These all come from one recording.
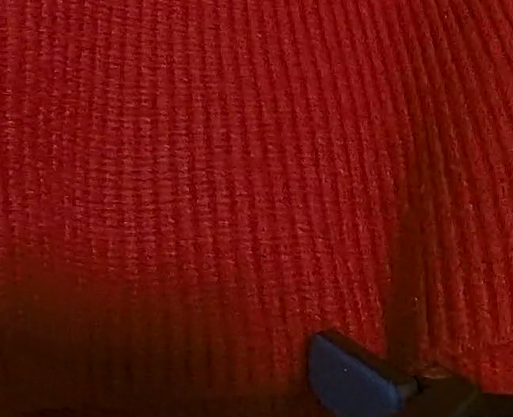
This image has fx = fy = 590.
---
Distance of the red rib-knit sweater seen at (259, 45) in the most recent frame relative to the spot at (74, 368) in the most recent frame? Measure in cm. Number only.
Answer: 9.9
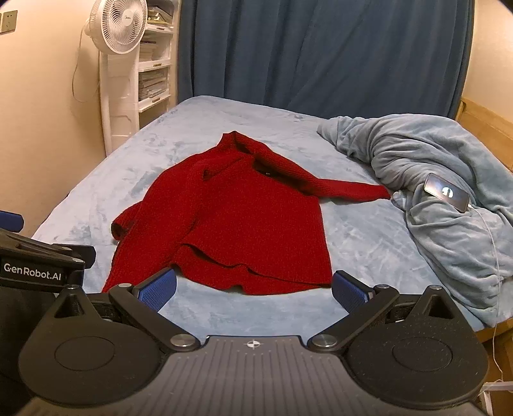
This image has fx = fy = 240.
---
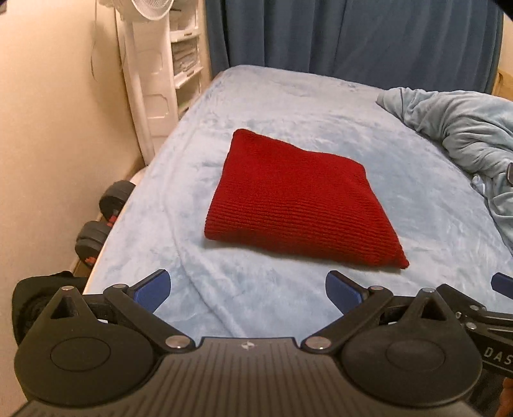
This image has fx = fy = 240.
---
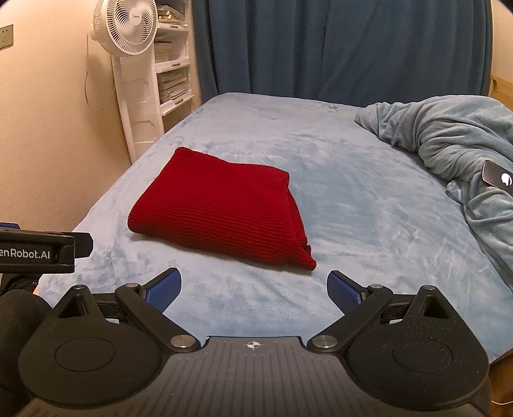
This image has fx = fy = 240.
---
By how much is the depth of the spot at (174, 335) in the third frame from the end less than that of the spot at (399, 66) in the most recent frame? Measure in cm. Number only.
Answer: 99.2
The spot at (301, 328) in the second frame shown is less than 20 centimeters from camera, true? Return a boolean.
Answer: False
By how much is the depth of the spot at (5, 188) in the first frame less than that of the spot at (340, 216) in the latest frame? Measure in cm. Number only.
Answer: 37.1
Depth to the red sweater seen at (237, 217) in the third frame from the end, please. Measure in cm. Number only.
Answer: 50.6
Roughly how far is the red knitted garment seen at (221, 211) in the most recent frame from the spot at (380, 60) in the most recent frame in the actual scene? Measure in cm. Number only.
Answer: 141.0
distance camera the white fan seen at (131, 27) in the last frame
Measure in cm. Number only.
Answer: 59.6
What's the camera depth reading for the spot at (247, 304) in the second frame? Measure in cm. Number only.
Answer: 38.3
